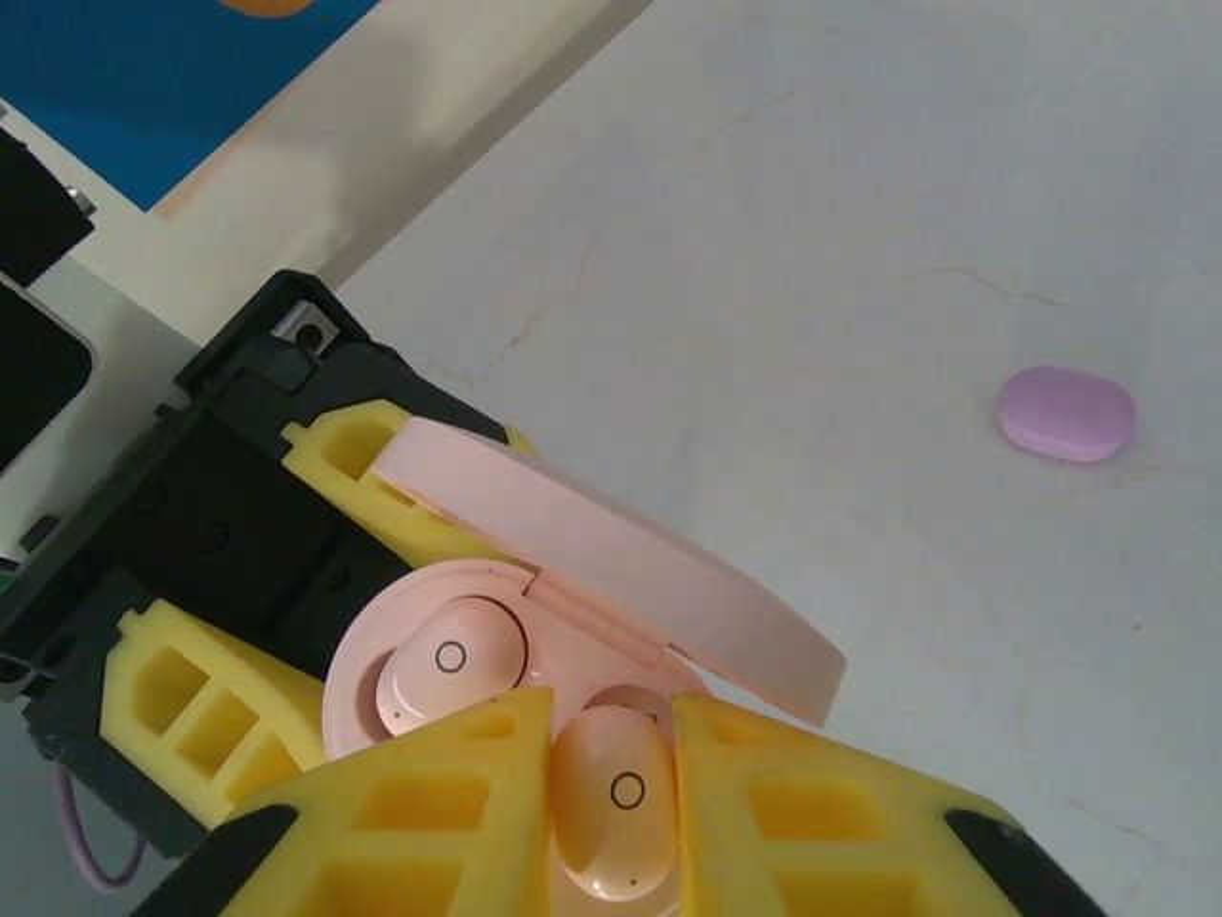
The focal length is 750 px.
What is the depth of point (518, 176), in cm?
63.8
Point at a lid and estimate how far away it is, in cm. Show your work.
Position in the image: (600, 553)
Edge pixels: (388, 446), (840, 678)
Apparent size = √((840 − 388)² + (678 − 446)²) = 508 px
Actual size ≈ 5.7 cm
Depth = focal length × actual size / apparent size = 750 × 5.7 / 508 = 8.4 cm
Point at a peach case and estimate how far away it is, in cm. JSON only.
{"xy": [613, 593], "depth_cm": 7.9}
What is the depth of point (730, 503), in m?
0.43
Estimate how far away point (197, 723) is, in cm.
10.8
